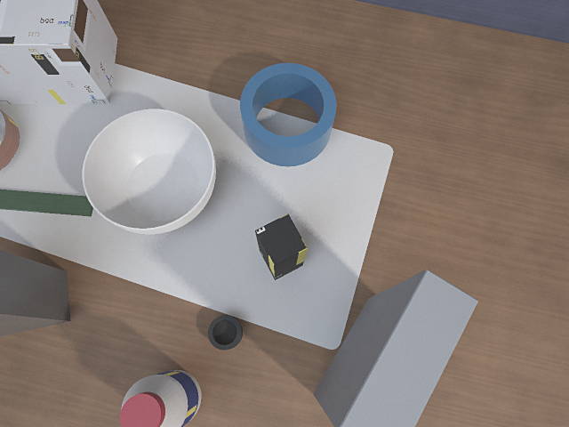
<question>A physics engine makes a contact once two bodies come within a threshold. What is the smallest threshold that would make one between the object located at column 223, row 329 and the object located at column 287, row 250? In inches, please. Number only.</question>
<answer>2.2</answer>
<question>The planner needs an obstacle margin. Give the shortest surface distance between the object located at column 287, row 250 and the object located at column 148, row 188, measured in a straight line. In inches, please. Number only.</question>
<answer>2.6</answer>
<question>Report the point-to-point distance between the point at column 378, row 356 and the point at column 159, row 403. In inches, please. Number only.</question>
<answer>6.7</answer>
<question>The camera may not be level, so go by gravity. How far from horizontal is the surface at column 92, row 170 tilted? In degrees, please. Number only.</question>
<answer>84</answer>
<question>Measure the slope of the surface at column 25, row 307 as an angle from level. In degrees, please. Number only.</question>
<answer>90</answer>
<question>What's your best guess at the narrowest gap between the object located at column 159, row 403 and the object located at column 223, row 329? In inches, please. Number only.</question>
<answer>1.4</answer>
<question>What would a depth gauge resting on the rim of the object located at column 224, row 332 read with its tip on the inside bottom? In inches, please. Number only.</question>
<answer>0.5</answer>
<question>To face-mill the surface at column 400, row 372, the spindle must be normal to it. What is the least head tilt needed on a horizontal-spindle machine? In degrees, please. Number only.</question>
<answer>90</answer>
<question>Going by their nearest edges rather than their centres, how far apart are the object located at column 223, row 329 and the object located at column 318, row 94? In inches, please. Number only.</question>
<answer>6.8</answer>
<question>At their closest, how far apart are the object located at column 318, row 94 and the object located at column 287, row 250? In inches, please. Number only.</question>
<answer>3.2</answer>
